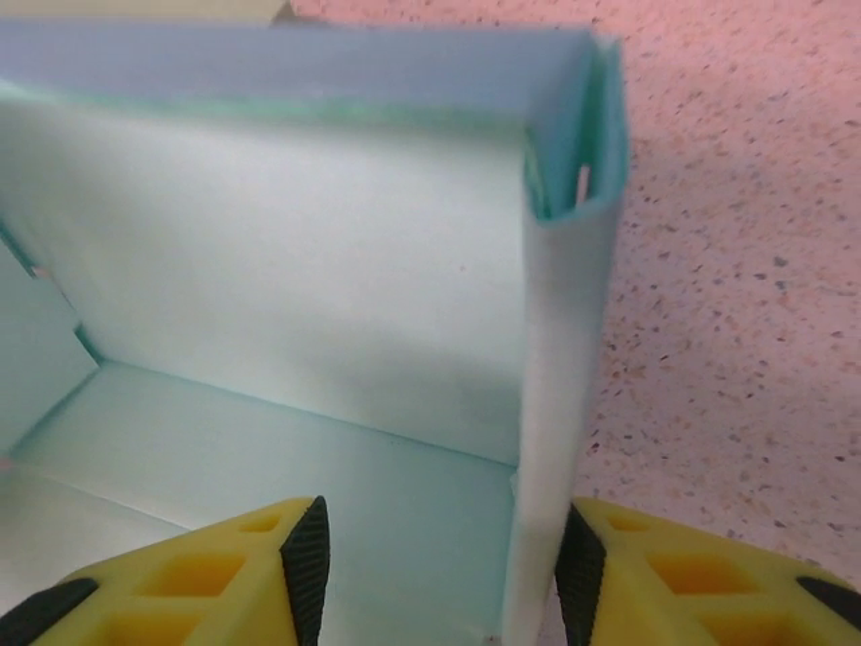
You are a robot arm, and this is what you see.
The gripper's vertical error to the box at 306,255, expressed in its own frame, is 1.4 inches up.
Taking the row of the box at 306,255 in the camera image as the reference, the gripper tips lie below it.
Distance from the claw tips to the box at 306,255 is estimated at 2.4 inches.
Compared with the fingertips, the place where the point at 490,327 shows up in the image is higher.
